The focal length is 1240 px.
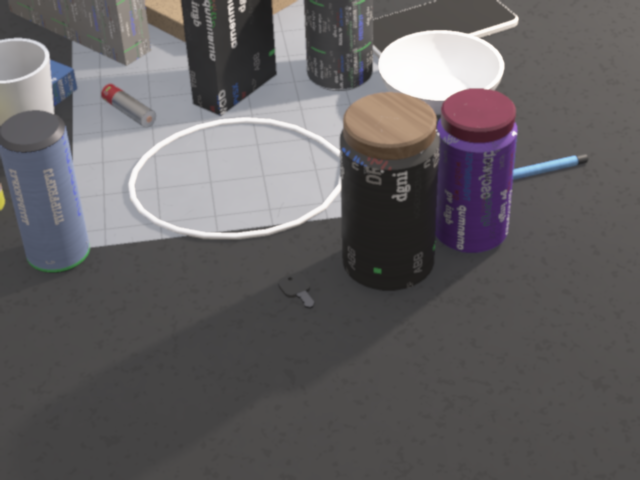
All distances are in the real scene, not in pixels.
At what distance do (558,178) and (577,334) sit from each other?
19.4 centimetres

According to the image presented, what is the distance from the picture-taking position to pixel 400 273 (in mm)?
984

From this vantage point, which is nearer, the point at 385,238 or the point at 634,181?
the point at 385,238

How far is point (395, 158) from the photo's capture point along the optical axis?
2.988 feet

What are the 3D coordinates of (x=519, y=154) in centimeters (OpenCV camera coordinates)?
(18.3, -7.8, 113.4)

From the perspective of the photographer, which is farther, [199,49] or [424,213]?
[199,49]

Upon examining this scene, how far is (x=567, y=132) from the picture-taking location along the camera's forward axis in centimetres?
115.7

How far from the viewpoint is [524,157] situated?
113.0cm

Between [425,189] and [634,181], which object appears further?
[634,181]

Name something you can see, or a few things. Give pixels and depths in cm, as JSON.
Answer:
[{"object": "battery", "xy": [128, 105], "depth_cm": 118.2}]

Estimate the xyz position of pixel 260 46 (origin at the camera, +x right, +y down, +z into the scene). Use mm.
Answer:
(-58, -187, 1199)

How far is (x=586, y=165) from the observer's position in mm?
1119

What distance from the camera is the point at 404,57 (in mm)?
1223

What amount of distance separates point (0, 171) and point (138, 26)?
0.220m

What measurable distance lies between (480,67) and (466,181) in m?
0.268

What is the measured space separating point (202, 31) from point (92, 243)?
0.744 ft

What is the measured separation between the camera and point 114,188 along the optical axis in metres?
1.114

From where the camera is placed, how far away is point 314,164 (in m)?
1.132
